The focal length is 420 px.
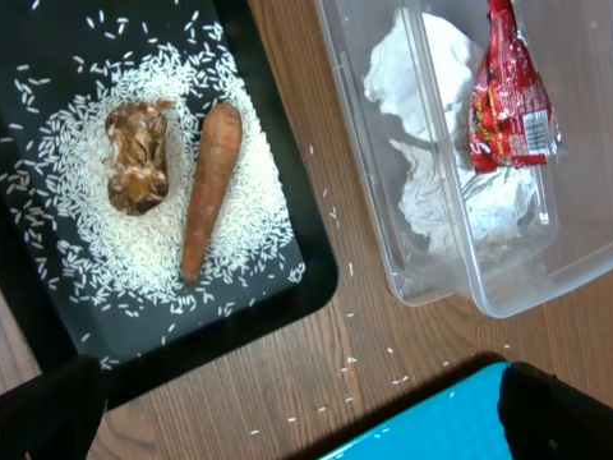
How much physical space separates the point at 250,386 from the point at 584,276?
0.249 metres

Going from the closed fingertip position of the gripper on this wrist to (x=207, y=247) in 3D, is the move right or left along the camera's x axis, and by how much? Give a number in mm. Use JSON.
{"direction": "left", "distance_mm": 65}

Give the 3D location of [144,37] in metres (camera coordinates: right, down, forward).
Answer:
(-0.105, -0.125, 0.268)

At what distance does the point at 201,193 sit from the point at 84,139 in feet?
0.261

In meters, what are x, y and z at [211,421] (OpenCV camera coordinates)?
(-0.070, 0.141, 0.303)

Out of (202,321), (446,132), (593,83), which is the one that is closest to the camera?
(446,132)

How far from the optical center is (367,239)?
1.113 ft

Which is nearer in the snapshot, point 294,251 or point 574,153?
point 294,251

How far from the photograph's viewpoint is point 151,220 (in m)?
0.276

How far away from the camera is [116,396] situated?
25.7 cm

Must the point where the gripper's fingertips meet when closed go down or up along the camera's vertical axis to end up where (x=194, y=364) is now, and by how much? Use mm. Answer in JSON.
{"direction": "down", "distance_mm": 53}

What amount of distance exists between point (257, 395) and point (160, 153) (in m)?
0.190

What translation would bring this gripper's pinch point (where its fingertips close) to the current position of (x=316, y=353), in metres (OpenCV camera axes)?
(0.009, 0.064, 0.235)

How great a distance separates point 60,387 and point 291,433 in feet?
0.927

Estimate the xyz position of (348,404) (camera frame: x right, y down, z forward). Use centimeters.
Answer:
(3.4, 14.4, 34.2)

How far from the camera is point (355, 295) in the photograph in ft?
1.111

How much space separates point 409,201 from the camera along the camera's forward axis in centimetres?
32.5

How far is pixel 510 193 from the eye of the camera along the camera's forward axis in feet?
1.187

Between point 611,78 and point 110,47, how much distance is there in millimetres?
358

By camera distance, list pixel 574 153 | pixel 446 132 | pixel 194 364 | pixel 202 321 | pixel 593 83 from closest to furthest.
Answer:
pixel 446 132, pixel 194 364, pixel 202 321, pixel 593 83, pixel 574 153

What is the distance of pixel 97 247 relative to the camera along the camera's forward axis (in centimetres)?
26.7

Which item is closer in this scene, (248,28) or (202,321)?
(248,28)

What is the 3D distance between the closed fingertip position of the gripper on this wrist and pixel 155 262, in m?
0.210

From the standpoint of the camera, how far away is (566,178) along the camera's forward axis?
0.375m

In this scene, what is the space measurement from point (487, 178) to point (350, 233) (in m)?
0.128

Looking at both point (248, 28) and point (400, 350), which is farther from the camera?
point (400, 350)

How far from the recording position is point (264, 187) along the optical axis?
0.987ft
